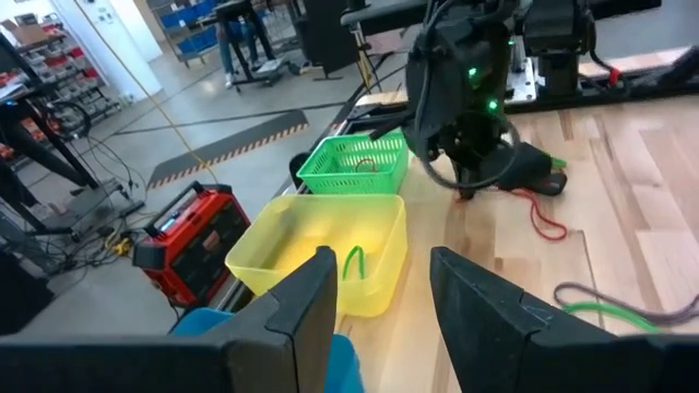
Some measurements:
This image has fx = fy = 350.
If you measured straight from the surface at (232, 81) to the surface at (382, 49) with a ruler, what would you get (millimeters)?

2060 millimeters

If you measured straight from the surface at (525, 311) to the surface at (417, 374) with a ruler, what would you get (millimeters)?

270 millimeters

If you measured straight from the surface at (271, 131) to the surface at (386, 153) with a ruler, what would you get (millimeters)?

2741 millimeters

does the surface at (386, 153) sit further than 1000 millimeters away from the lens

no

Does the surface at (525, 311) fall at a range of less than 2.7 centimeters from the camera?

no

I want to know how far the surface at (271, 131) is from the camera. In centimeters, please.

313.7 centimeters

